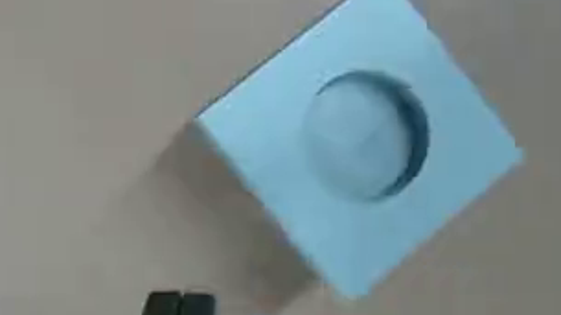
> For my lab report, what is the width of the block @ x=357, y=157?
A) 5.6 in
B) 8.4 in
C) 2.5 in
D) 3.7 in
D)
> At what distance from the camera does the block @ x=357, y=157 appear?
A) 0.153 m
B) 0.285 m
B)
